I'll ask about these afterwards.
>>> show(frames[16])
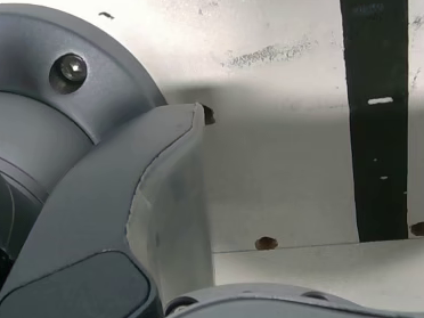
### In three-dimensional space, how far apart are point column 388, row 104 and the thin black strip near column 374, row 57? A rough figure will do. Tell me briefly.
About 0.02 metres, straight-line.

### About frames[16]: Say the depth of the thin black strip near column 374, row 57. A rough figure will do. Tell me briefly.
Somewhere near 0.15 metres.

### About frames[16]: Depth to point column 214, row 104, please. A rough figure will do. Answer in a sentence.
Its depth is about 0.16 metres.

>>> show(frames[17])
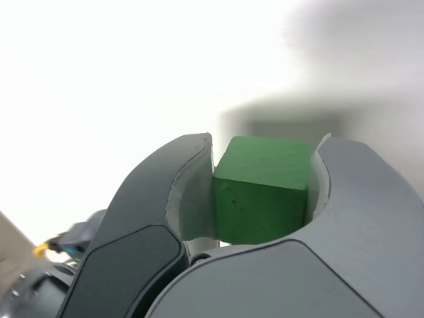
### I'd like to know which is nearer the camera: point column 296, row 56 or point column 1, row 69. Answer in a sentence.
That would be point column 296, row 56.

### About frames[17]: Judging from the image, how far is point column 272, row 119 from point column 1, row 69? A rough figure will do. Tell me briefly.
Somewhere around 0.22 metres.

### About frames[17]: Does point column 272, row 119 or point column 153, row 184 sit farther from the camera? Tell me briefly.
Point column 272, row 119.

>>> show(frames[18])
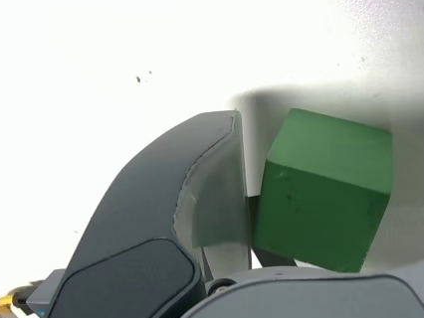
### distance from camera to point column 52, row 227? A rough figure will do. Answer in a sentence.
It's about 0.27 metres away.

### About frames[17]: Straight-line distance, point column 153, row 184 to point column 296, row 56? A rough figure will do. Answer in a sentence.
That's roughly 0.12 metres.

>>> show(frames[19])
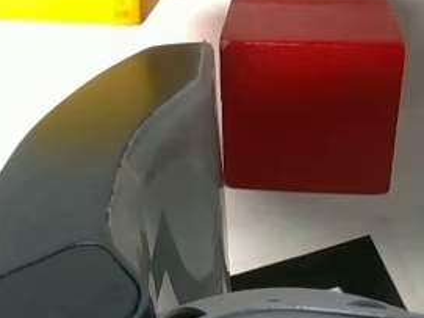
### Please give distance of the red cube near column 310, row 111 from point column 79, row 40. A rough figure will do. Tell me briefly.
Somewhere around 0.08 metres.

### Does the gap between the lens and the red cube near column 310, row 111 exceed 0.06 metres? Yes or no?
Yes.

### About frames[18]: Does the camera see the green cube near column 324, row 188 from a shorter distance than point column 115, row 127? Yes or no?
Yes.

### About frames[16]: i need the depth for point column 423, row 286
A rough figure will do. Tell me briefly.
Roughly 0.21 metres from the viewpoint.

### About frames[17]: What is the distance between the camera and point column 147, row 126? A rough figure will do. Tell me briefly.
Approximately 0.21 metres.

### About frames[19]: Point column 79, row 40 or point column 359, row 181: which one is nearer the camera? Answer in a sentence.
Pretty sure it's point column 359, row 181.

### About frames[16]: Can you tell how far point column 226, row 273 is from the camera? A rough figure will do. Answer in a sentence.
It's about 0.21 metres away.

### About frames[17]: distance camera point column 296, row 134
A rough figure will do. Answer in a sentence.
It's about 0.19 metres away.

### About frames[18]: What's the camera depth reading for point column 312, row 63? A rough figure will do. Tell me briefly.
Close to 0.14 metres.

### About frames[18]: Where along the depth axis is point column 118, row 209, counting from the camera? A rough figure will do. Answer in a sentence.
It's roughly 0.08 metres from the lens.

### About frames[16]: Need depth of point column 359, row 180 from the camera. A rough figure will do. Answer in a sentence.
Point column 359, row 180 sits about 0.18 metres away.

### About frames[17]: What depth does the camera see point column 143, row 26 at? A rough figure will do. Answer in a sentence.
I'd estimate 0.17 metres.

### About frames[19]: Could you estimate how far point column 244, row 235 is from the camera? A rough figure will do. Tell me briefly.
About 0.21 metres from the camera.

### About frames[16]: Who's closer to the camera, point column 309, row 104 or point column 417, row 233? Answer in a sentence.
Point column 309, row 104 is nearer.

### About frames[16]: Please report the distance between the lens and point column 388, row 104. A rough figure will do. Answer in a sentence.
I'd estimate 0.16 metres.

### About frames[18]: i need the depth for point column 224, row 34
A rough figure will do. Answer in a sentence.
I'd say 0.15 metres.

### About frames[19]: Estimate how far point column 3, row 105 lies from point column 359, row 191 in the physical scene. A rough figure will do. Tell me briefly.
Close to 0.12 metres.

